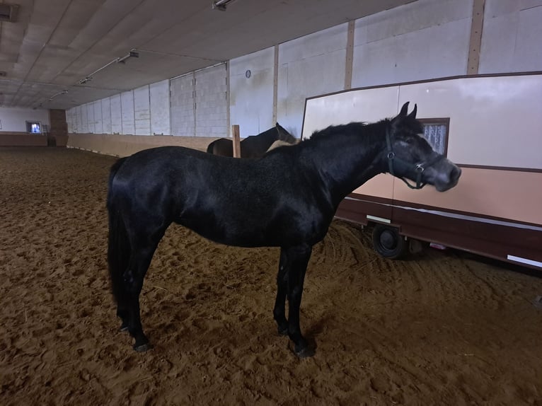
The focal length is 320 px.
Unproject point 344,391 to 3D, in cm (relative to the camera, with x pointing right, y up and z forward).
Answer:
(50, -127, 218)

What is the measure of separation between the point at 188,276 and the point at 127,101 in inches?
735

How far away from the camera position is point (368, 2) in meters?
5.86

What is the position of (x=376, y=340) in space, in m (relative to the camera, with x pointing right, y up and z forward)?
(0.90, -1.18, 2.77)

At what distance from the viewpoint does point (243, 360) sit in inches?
97.6

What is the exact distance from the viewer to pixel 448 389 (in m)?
2.22

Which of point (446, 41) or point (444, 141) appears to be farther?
point (446, 41)

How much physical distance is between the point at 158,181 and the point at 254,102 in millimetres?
7866

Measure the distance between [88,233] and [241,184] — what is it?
4.17 metres

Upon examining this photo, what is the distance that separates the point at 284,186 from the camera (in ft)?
8.14

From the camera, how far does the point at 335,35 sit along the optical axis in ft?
23.7

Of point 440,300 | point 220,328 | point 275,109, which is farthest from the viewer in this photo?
point 275,109

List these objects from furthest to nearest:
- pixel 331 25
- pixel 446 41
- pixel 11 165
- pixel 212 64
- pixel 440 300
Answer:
1. pixel 11 165
2. pixel 212 64
3. pixel 331 25
4. pixel 446 41
5. pixel 440 300

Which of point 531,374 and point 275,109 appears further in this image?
point 275,109

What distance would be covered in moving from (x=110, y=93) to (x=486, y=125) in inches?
864

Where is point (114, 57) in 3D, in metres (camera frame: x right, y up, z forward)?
(-5.41, 5.02, 11.15)

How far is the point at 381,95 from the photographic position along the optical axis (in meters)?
4.30

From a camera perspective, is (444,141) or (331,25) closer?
(444,141)

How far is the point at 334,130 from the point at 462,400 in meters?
2.08

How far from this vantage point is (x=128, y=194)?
8.12 feet

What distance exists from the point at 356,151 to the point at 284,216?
74 cm

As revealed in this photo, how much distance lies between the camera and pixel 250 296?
3.49m

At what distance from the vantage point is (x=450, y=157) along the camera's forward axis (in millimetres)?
3742
